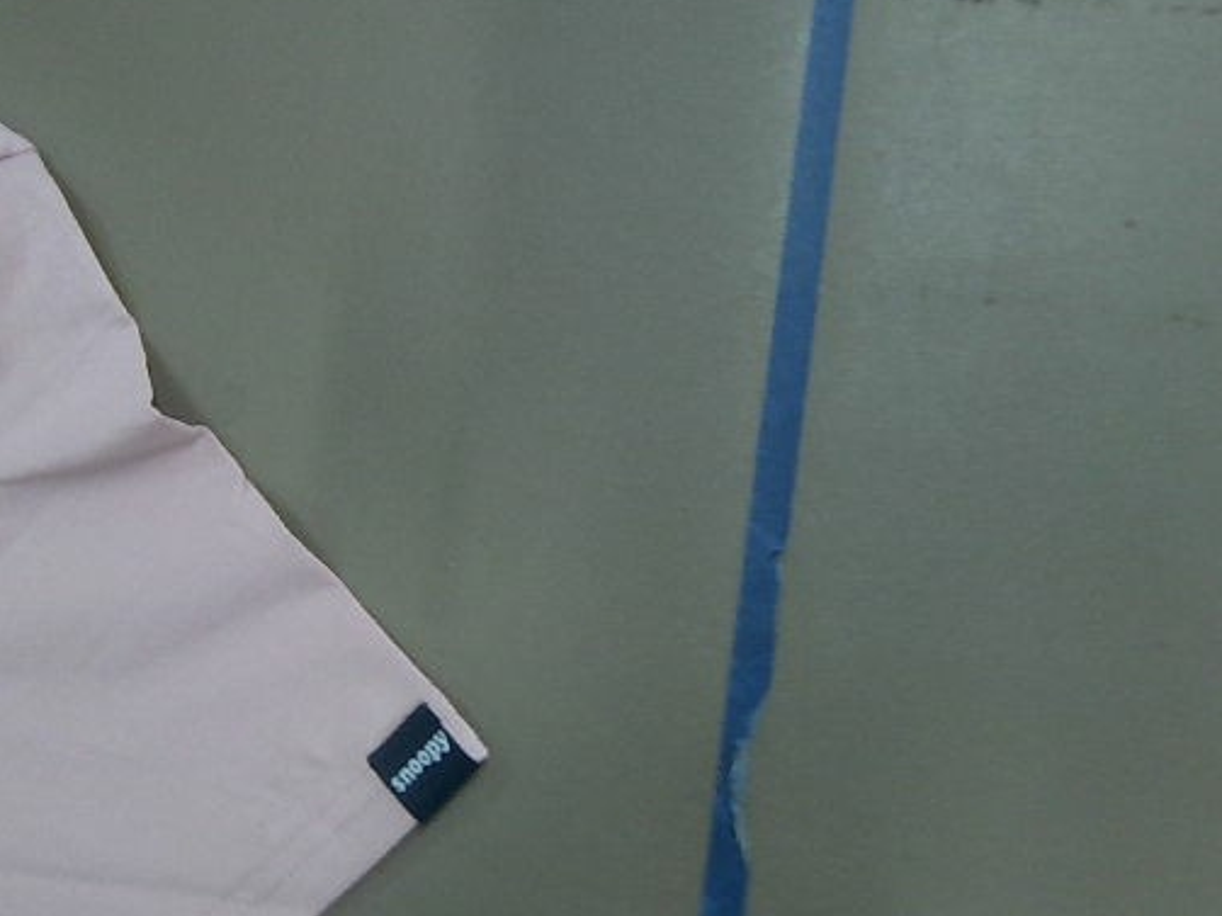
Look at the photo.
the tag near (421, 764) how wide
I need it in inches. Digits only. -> 0.8
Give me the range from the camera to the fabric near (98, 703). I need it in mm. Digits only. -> 279
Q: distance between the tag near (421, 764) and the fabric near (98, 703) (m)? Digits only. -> 0.084
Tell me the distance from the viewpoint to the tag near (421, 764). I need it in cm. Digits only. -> 26.6
